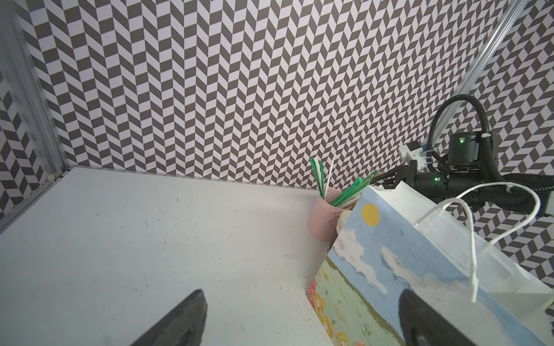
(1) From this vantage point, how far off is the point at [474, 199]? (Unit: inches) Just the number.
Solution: 14
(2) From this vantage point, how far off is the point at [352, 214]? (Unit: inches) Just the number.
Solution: 12
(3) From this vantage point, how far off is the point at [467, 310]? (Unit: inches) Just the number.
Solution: 8
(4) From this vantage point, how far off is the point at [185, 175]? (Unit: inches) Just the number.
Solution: 24
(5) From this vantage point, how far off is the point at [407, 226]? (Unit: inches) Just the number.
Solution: 9
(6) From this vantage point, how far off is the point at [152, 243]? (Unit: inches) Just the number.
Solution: 16
